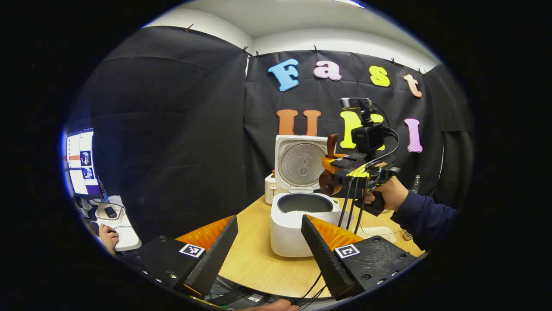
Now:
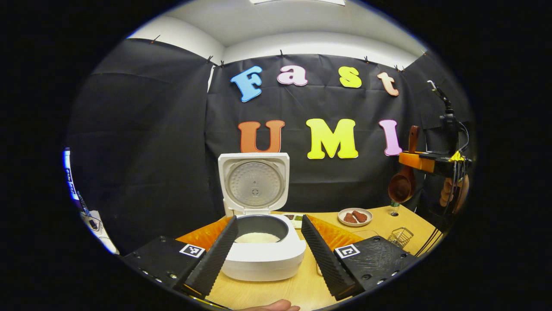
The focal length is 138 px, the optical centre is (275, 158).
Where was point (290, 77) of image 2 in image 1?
[326, 71]
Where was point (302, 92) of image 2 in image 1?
[336, 86]
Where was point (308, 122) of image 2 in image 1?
[342, 114]
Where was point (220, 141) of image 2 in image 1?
[259, 126]
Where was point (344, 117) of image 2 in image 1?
[374, 112]
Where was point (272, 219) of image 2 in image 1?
[316, 197]
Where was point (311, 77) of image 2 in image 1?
[344, 73]
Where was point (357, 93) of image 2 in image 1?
[386, 92]
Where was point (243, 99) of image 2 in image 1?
[281, 88]
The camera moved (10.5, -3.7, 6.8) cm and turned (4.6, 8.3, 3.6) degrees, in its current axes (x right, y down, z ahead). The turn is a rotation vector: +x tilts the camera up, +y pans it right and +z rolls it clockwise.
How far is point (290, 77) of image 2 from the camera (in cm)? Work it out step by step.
Match in image 1: (326, 71)
Lens distortion: too large to triangulate
Estimated depth ~ 83.3 cm
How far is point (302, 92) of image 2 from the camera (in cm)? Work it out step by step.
Match in image 1: (336, 86)
Lens distortion: too large to triangulate
Estimated depth ~ 82.6 cm
